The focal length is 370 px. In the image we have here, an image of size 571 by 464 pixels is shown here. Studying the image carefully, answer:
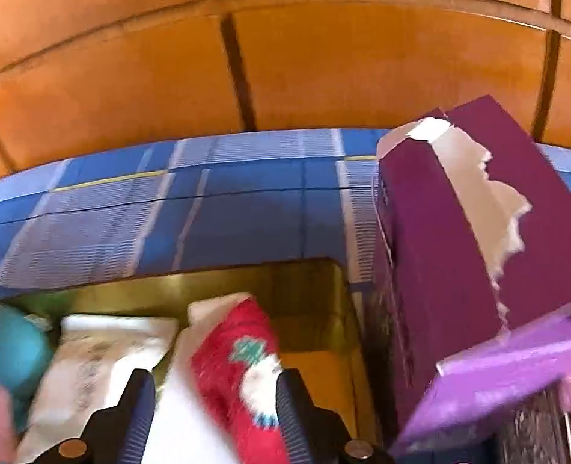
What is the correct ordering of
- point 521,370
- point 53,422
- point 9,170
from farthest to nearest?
point 9,170 → point 53,422 → point 521,370

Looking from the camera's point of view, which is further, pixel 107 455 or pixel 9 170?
pixel 9 170

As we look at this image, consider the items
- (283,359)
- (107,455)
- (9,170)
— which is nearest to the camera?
(107,455)

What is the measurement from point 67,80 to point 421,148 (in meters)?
0.43

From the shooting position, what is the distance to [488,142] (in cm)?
11.1

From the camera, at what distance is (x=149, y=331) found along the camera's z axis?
0.713 ft

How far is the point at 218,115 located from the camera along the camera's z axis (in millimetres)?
420

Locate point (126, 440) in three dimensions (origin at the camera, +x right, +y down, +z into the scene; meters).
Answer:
(-0.036, 0.049, 0.070)

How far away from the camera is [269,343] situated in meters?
0.16

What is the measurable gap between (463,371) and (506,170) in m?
0.06

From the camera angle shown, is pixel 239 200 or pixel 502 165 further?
pixel 239 200

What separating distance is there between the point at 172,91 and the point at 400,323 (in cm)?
37.5

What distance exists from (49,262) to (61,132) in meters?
0.23

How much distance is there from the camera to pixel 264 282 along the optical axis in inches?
8.16

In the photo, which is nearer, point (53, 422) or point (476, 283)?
point (476, 283)

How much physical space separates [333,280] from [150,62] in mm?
326

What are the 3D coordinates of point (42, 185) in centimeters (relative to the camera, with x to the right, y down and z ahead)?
(-30.8, -7.0, 40.2)

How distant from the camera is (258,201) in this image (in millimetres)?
318

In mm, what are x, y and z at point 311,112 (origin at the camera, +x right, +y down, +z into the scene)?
(34, -138, 414)

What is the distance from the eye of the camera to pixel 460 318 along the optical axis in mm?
86

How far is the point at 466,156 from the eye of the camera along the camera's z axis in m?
0.11

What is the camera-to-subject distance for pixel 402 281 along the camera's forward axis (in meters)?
0.12

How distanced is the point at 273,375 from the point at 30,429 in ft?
0.48
